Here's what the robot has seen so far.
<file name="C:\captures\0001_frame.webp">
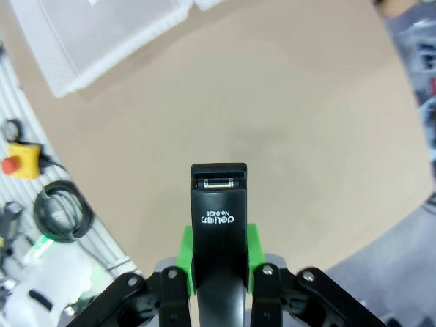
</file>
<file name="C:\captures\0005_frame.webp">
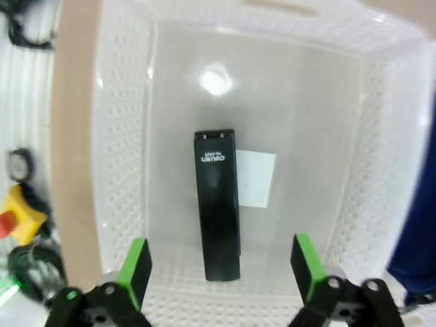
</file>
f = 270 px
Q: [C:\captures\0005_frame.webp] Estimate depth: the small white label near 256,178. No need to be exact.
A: 23 cm
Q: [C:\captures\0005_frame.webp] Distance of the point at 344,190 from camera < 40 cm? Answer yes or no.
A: yes
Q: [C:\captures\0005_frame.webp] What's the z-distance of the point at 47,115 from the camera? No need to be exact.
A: 36 cm
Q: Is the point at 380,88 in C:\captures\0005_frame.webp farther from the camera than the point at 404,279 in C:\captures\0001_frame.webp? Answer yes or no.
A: no
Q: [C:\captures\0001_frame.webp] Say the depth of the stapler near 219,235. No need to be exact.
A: 12 cm
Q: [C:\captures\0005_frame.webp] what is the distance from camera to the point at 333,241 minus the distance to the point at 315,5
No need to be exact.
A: 10 cm
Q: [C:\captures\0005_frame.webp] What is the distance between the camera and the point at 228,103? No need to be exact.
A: 21 cm
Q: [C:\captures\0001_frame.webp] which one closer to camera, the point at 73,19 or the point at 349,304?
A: the point at 349,304
